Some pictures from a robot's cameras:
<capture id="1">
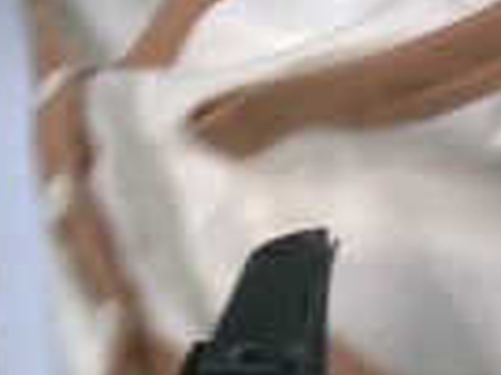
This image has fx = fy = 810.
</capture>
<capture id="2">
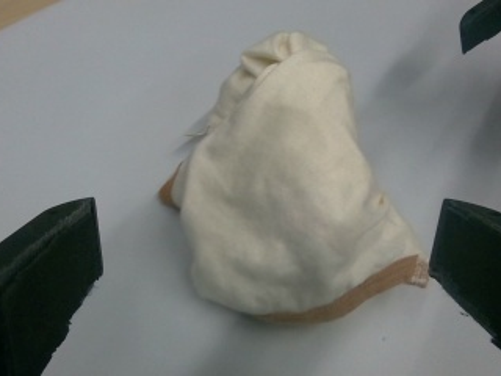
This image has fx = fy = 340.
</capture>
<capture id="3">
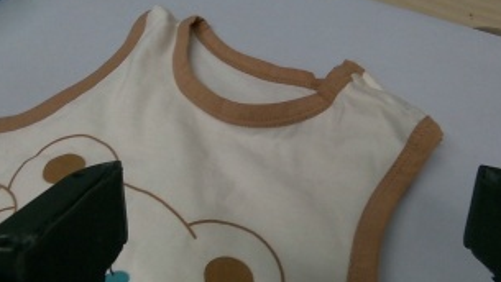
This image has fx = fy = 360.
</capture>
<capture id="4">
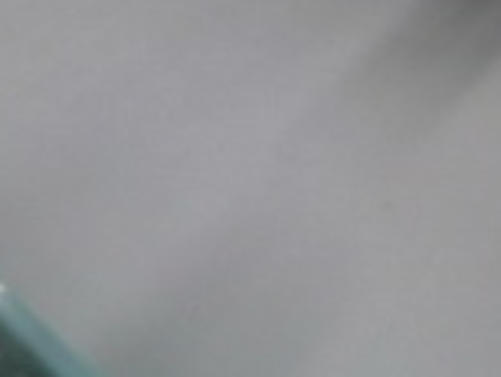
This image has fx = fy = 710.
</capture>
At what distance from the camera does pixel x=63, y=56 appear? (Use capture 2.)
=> ~10.7 inches
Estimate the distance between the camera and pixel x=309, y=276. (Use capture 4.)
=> ~9.9 inches
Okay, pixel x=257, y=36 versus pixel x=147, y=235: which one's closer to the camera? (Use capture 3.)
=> pixel x=147, y=235
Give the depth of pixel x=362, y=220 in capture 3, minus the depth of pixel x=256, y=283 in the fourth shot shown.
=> -3.4 inches
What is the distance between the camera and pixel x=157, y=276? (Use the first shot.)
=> ~6.5 inches
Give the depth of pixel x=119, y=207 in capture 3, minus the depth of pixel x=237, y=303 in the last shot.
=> -6.0 inches
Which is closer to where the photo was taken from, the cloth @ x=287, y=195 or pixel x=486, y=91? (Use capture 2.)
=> the cloth @ x=287, y=195
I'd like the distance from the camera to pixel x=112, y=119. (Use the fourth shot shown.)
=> ~10.5 inches
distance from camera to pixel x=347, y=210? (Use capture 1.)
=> ~6.2 inches
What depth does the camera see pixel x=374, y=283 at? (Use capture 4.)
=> ~10.1 inches
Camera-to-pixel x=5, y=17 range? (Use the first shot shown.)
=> ~8.9 inches
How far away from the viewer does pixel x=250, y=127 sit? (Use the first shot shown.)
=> ~6.4 inches
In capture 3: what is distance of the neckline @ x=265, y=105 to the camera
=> ~7.7 inches
